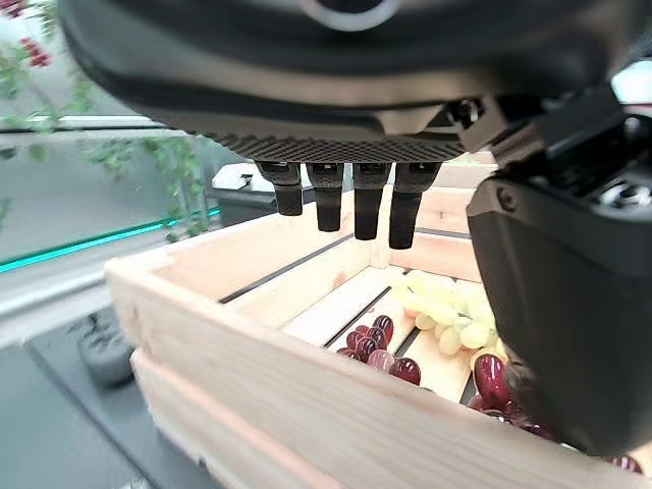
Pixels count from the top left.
Kindly provide the distance between the point at (537, 352) and the point at (225, 416).
a) 8.0 centimetres b) 17.0 centimetres c) 3.8 centimetres
b
Could you figure out which of the point at (423, 399) and the point at (581, 269) is farther away?
a) the point at (581, 269) b) the point at (423, 399)
b
What's the depth of the point at (537, 352) in this frame?
a) 3.4 centimetres b) 7.0 centimetres
b
how much further back is the point at (245, 347) compared to the point at (262, 130)
a) 8.5 centimetres b) 18.1 centimetres c) 4.0 centimetres d) 1.9 centimetres
a
Find the distance between the point at (581, 269) and the point at (423, 399).
a) 12.2 centimetres b) 1.8 centimetres c) 6.4 centimetres d) 3.4 centimetres
c
More than 3 centimetres between the camera and the point at (524, 226)?
a) Yes b) No
a
